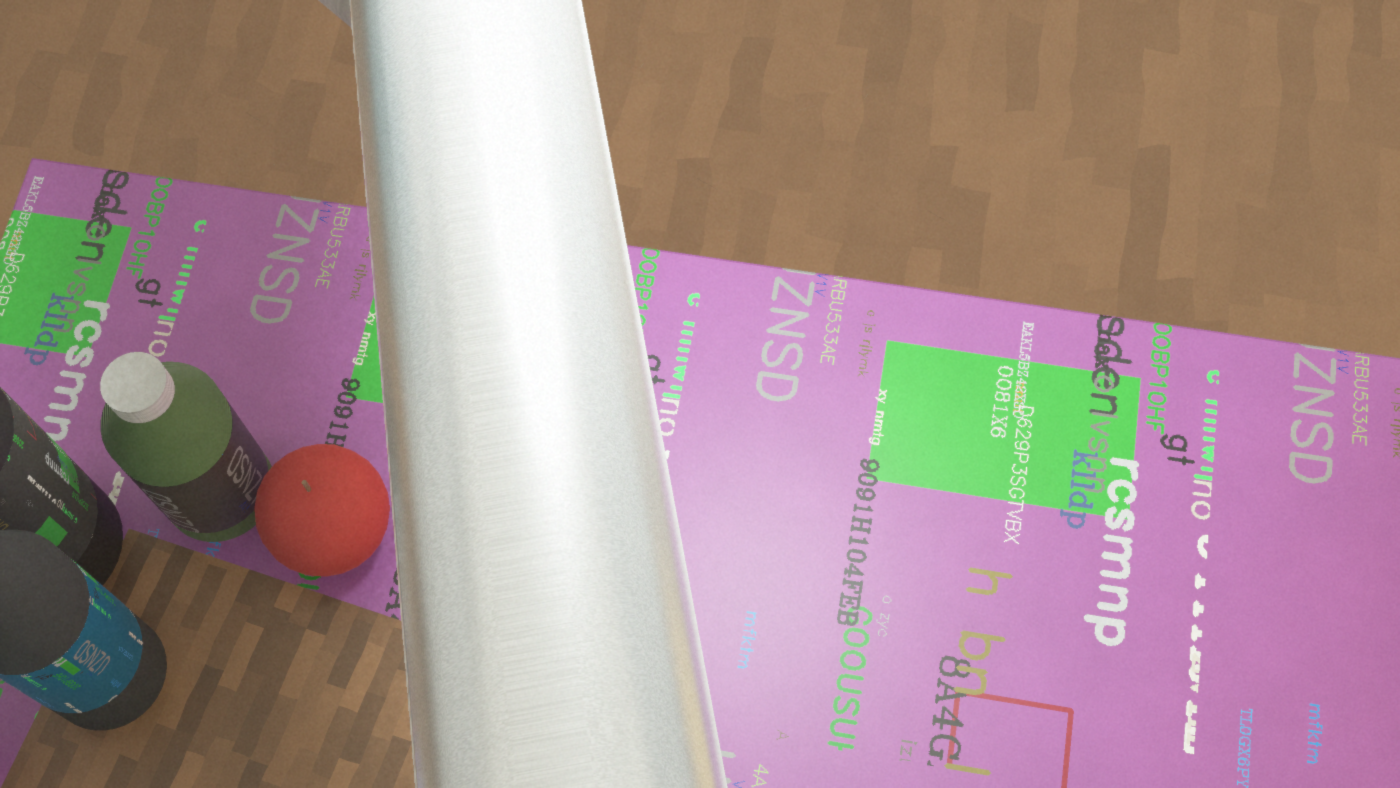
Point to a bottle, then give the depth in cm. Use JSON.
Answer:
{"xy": [182, 445], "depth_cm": 81.9}

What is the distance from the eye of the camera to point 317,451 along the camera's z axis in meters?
0.88

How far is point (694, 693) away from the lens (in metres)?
0.40

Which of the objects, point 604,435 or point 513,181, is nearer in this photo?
point 604,435

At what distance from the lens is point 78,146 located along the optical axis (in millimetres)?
1862

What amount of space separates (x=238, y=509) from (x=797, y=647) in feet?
0.96

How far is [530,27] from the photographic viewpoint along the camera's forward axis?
50.0 centimetres

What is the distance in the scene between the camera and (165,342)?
3.155ft

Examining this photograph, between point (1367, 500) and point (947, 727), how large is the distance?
0.25 m

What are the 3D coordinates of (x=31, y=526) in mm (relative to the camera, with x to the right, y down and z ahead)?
(-312, 62, 817)

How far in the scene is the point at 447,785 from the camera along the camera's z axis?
1.254ft

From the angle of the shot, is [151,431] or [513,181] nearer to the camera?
[513,181]

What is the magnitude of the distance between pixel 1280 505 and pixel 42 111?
1.45 m

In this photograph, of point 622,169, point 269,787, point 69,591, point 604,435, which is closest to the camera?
point 604,435

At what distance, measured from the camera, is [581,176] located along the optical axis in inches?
18.80

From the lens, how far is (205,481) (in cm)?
84.7

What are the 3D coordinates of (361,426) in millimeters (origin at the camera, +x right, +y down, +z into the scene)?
(-182, 17, 940)

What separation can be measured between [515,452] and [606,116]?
148.1 centimetres
